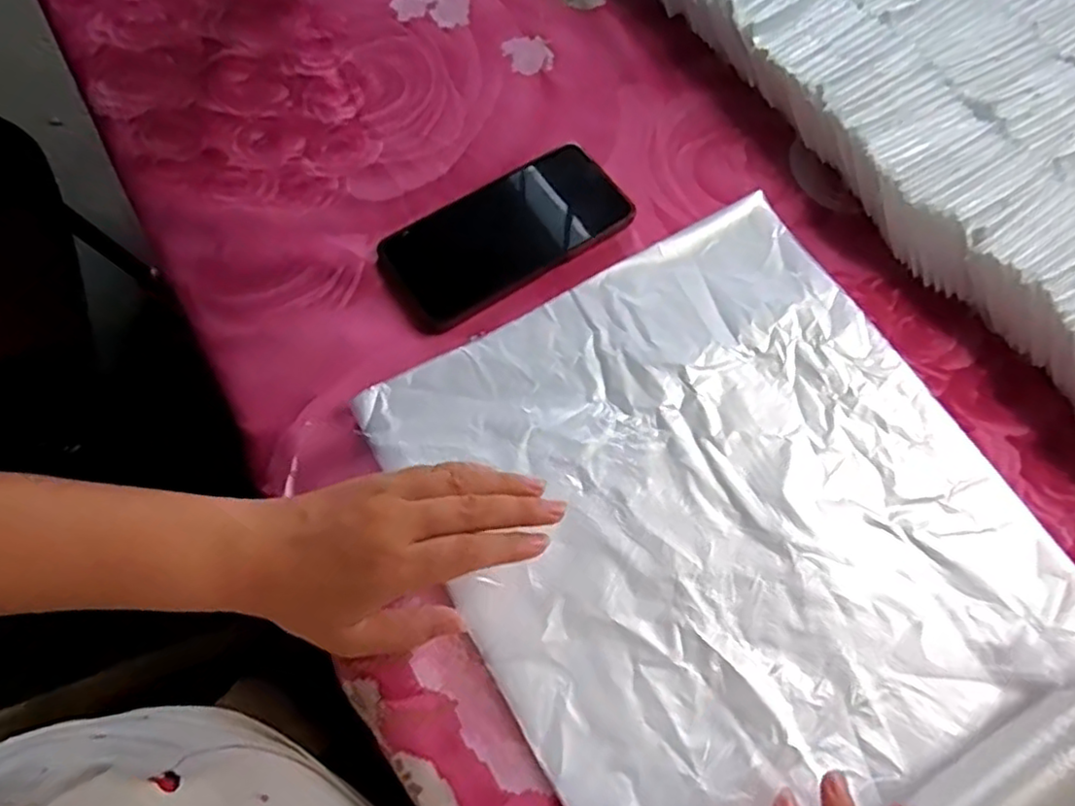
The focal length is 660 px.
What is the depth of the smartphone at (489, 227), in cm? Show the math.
Opposite edges: (396, 295), (610, 178)
True size across the line of sight ~ 16.2 cm
Apparent size = sqrt((610 - 396)**2 + (295 - 178)**2) = 244 px
Depth = focal length * true size / apparent size = 660 * 16.2 / 244 = 43.8 cm
